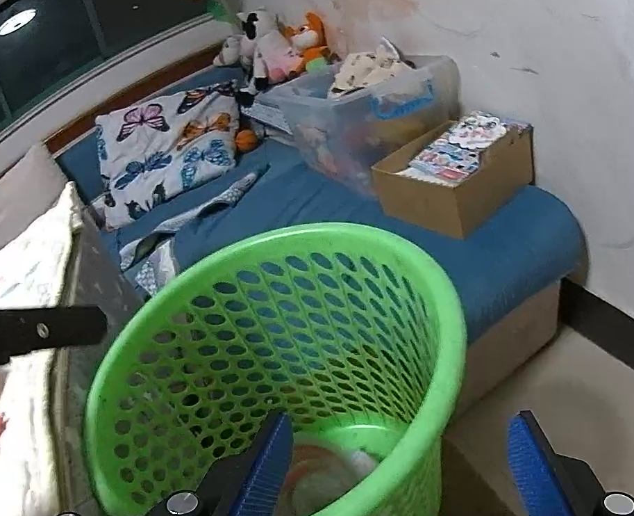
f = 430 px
sensor-to-spot at pixel (457,32) distance: 80.0cm
camera depth of the spot at pixel (578,58): 56.9cm
more remote of the spot at pixel (311,20) and the spot at pixel (418,210): The spot at pixel (311,20)
the spot at pixel (246,471) depth (from camera): 8.8cm
the spot at pixel (353,376) depth value: 42.4cm
camera-to-spot at pixel (594,158) distance: 64.0cm
